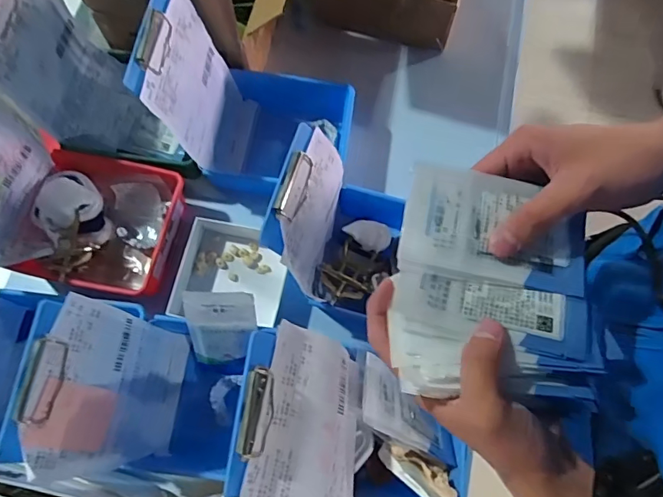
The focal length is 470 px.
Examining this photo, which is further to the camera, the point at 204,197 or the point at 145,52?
the point at 204,197

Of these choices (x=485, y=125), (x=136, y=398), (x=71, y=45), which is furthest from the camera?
(x=485, y=125)

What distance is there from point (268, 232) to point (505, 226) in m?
0.197

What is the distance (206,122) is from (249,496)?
0.400 m

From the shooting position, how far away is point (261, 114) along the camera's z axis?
25.47 inches

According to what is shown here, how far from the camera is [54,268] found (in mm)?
512

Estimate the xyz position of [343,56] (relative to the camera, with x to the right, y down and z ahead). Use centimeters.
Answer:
(1.7, -28.0, 69.1)

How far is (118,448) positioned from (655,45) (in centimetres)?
192.0

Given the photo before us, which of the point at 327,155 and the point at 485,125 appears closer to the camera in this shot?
the point at 327,155

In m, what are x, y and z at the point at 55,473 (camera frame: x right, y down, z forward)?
(-0.216, 0.175, 0.365)

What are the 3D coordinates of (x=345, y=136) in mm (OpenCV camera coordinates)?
(19, -153, 648)

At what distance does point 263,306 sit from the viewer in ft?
1.893

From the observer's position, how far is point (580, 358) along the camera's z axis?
0.948ft

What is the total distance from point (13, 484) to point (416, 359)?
312mm

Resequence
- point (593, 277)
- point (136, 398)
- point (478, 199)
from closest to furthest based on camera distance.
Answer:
point (478, 199) → point (593, 277) → point (136, 398)

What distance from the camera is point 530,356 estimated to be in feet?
0.958

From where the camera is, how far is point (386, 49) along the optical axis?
2.274ft

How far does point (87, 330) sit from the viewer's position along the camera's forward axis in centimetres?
39.5

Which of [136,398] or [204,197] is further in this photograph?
[204,197]

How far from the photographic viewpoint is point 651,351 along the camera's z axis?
1.077ft

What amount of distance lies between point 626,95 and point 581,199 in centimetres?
160.4

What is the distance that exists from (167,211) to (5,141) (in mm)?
171

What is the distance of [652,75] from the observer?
155.3cm
